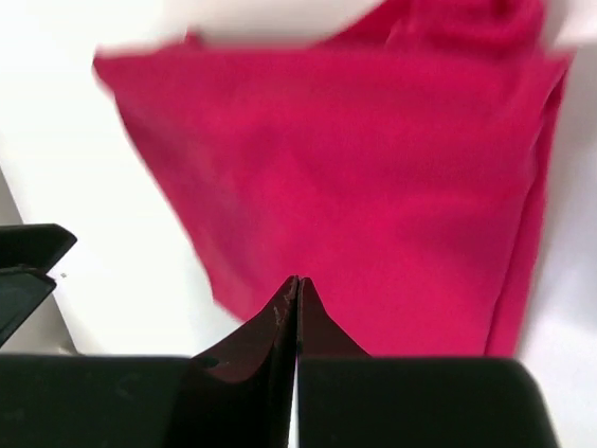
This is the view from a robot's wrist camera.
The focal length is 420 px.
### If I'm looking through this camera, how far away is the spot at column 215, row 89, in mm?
That's 200 millimeters.

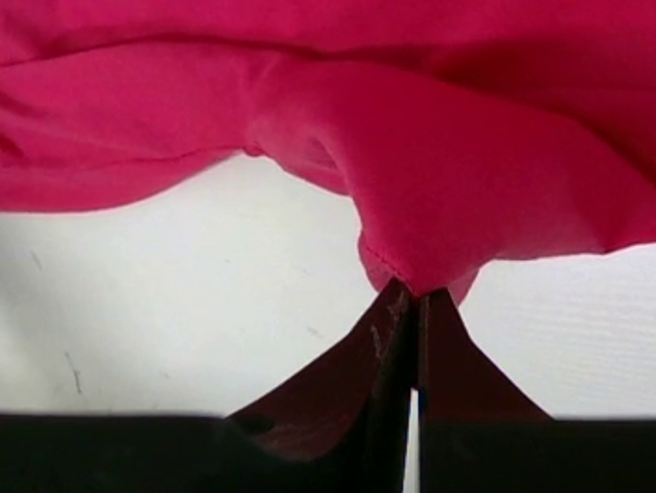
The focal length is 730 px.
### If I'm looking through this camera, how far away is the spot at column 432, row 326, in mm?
That's 112 millimeters.

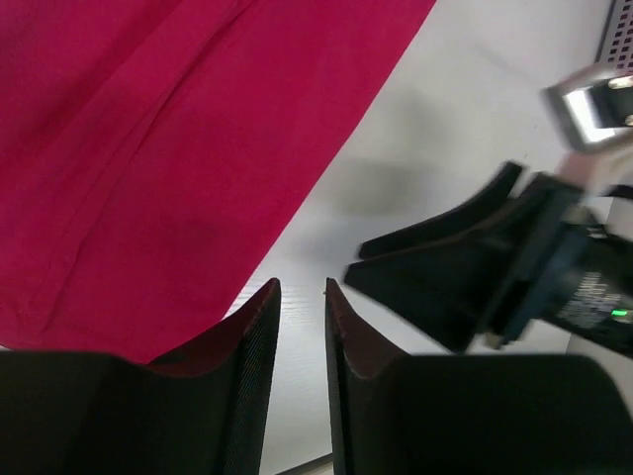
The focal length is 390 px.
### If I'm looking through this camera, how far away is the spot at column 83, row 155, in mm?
That's 197 millimeters.

